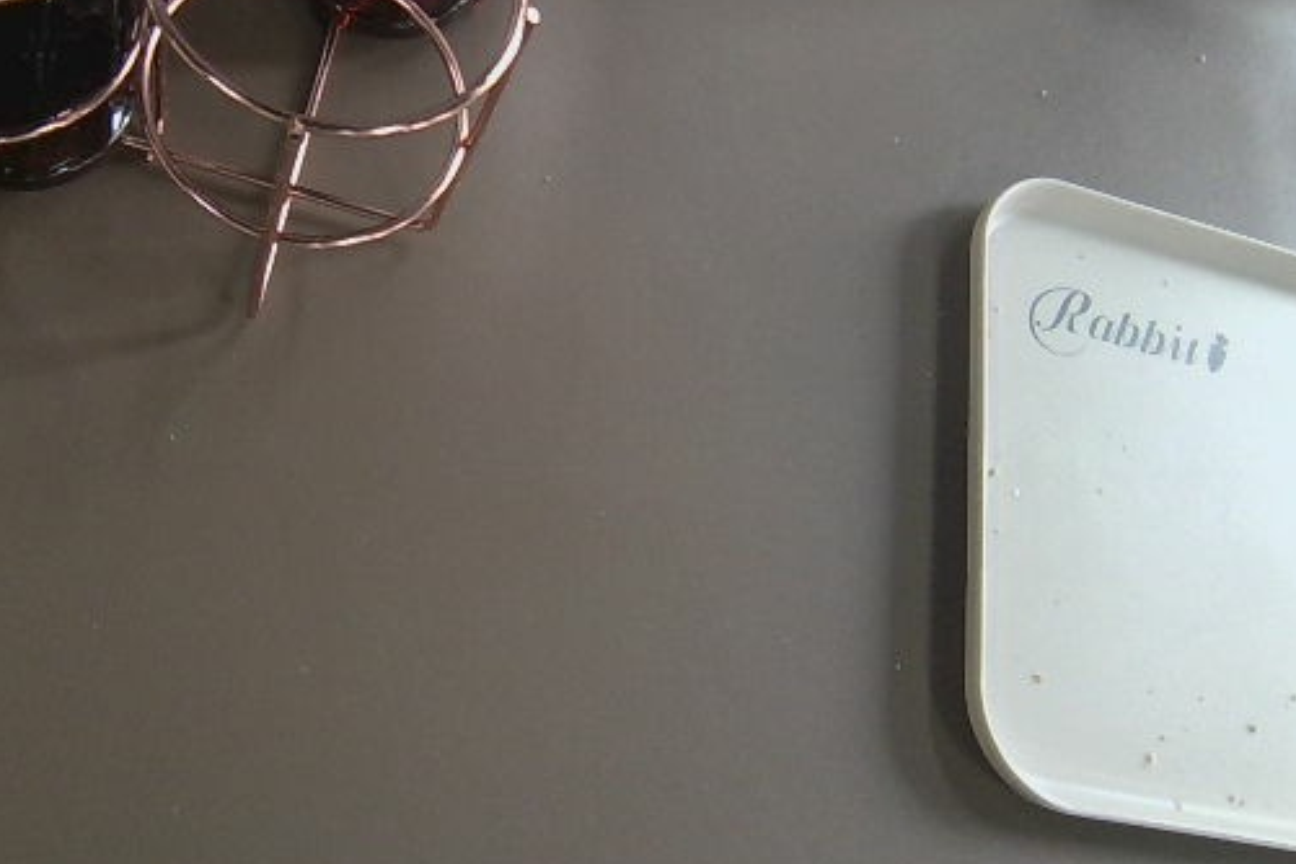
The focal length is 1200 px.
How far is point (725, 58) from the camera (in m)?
0.431
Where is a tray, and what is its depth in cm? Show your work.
Pixel: (1139, 394)
Edges: (1138, 208), (1138, 823)
Size in pixels = 823 − 208 = 615 px
True size ≈ 22.0 cm
Distance = focal length × true size ÷ size in pixels = 1200 × 22.0 ÷ 615 = 42.9 cm
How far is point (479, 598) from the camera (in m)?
0.351
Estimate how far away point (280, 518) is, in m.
0.342
